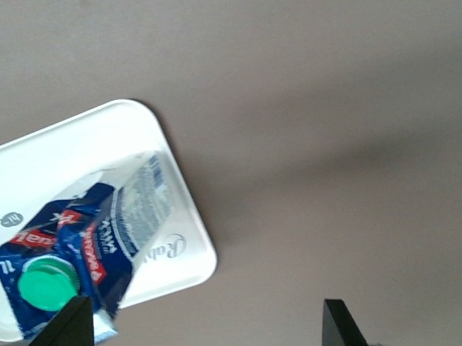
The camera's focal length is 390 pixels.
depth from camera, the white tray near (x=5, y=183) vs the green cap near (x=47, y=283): farther
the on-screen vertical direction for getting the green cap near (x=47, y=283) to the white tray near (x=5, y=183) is up
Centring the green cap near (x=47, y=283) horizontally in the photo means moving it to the right.
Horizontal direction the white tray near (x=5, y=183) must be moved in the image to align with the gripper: right.
